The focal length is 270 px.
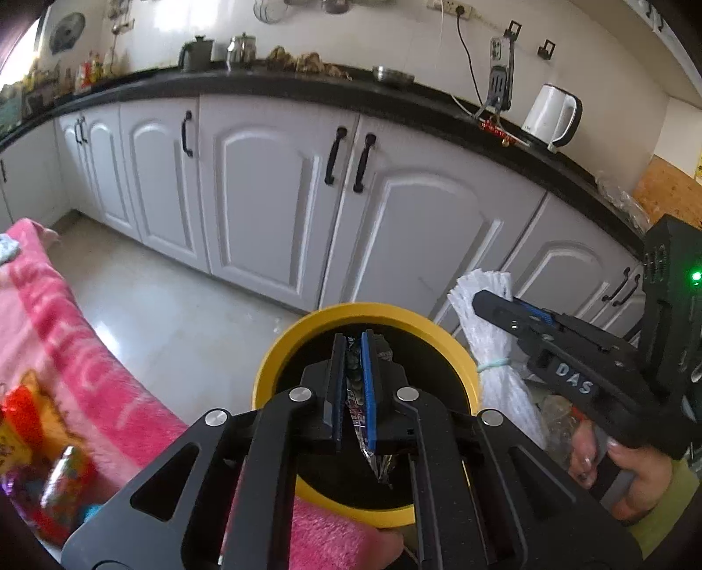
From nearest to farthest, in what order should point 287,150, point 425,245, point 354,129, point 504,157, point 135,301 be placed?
point 504,157
point 354,129
point 287,150
point 425,245
point 135,301

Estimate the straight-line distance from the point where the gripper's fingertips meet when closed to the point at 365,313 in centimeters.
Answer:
21.6

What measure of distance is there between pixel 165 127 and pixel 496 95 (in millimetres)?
797

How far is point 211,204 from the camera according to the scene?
650 millimetres

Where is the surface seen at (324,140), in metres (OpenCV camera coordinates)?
(-0.052, -0.270, 0.476)

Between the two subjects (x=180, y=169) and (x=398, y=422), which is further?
(x=180, y=169)

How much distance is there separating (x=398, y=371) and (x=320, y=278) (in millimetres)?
637

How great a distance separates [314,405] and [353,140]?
49.2 cm

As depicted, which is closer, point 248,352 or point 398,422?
point 398,422

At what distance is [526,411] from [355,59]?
42.80 inches

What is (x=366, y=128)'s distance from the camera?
0.442 m

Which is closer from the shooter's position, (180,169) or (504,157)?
(504,157)

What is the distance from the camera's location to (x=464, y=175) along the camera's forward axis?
17.65 inches

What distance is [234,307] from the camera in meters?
0.902

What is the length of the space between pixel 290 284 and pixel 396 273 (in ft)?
1.027

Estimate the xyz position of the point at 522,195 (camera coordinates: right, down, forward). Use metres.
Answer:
(0.334, -0.162, 0.433)

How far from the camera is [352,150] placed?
0.480 m

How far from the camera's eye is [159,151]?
0.566 m

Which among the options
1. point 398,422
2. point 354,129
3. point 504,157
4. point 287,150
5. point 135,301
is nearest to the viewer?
point 398,422

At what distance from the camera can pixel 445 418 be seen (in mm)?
64

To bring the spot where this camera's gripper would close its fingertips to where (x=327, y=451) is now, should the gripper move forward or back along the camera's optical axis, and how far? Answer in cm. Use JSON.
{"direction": "back", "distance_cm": 6.7}

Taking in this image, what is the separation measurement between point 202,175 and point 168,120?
19.7cm

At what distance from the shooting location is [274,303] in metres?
0.925

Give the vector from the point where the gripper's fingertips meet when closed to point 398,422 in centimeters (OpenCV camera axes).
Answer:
(1.4, 0.7, -6.1)

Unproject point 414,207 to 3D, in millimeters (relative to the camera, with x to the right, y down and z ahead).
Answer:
(128, -144, 523)

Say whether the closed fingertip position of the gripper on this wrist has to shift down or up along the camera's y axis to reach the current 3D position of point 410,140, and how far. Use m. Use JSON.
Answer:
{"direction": "up", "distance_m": 0.285}

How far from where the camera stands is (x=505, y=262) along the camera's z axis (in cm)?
54.2
